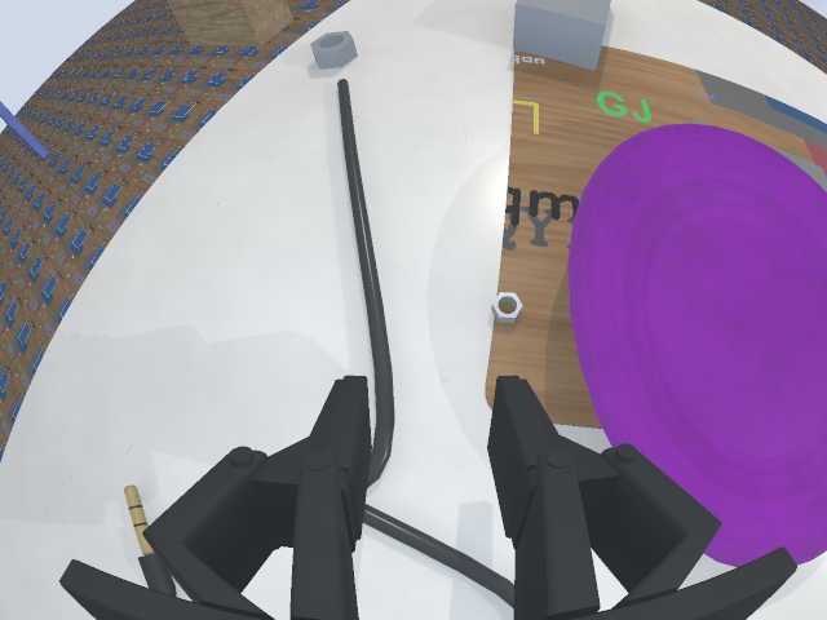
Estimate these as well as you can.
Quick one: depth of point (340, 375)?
Depth: 14.2 cm.
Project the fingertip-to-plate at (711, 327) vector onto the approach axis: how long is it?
Roughly 3.0 cm ahead of the tips.
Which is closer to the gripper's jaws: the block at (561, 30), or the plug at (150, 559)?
Looks like the plug.
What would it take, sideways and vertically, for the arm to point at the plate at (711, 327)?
Needs 11.2 cm to the right and 1.0 cm up to point at the plate at (711, 327).
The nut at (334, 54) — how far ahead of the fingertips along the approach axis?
Still 16.6 cm.
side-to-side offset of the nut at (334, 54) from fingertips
Should be 5.3 cm to the left.
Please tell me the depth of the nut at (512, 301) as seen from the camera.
Roughly 14.3 cm.
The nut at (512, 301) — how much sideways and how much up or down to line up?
Move 3.1 cm to the right and 1.3 cm up.
